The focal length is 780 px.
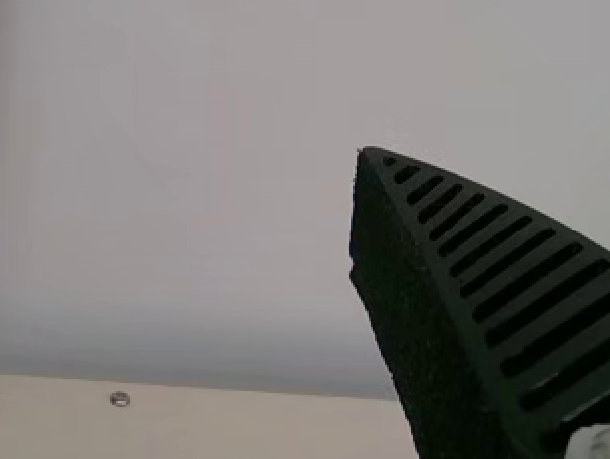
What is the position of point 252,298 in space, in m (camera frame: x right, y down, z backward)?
(-0.043, 0.054, -0.621)

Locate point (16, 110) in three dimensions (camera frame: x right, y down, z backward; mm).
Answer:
(-203, -83, -524)

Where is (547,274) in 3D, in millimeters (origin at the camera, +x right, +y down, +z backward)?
(29, 5, -101)

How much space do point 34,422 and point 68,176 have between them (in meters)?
0.17

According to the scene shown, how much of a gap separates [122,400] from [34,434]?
0.234ft

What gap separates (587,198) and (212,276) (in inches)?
12.31

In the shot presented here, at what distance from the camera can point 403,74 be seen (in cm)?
59.5

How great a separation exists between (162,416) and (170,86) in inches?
9.05

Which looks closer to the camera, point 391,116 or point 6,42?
point 6,42

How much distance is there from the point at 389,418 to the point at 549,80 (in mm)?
286

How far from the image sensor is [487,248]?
10.6cm

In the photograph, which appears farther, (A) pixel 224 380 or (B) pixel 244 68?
(A) pixel 224 380

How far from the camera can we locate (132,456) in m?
0.49

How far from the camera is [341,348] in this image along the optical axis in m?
0.66

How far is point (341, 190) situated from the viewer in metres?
0.61

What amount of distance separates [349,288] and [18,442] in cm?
28.3

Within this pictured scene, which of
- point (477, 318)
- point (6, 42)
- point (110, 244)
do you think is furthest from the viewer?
point (110, 244)

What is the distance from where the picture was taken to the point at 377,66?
58.7 cm

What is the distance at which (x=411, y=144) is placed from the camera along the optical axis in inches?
24.20

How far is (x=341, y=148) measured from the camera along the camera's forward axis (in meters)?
0.60

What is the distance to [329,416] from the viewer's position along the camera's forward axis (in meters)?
0.59

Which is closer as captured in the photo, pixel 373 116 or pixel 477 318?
pixel 477 318

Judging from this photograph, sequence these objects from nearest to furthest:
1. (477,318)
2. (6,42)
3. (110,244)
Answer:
(477,318) → (6,42) → (110,244)
